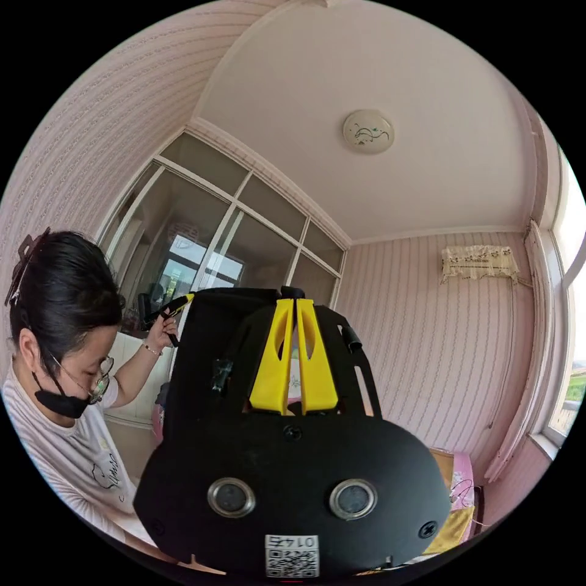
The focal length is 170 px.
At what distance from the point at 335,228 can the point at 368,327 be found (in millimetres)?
1481

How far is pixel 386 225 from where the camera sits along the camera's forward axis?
199.6 centimetres

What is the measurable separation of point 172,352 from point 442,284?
2857 mm

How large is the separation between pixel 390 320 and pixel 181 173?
2.702 metres

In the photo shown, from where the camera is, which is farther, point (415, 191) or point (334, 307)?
point (334, 307)

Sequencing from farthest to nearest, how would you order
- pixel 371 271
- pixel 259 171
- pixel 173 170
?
pixel 371 271 > pixel 259 171 > pixel 173 170

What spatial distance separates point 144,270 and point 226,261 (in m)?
0.790

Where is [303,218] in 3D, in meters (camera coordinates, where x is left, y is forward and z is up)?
(-0.119, 2.090, 1.040)

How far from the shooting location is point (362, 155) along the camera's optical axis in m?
1.154

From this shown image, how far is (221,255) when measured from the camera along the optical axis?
1.554 m

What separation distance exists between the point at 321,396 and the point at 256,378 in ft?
0.092

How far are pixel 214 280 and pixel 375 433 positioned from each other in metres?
1.732

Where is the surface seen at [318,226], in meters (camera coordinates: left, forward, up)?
(-0.335, 2.274, 1.002)

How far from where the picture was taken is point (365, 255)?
7.911 ft

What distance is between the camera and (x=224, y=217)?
146.4 centimetres

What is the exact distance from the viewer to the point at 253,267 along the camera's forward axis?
1.835 m

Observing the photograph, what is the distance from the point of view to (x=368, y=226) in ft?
7.075

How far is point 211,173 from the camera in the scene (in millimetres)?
1312

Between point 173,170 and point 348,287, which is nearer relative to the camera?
point 173,170

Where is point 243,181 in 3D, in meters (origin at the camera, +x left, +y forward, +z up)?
(0.529, 1.499, 1.213)

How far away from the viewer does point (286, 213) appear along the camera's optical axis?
1.936 meters

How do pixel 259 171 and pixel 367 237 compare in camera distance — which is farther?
pixel 367 237

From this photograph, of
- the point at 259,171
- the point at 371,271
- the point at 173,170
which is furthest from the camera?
the point at 371,271
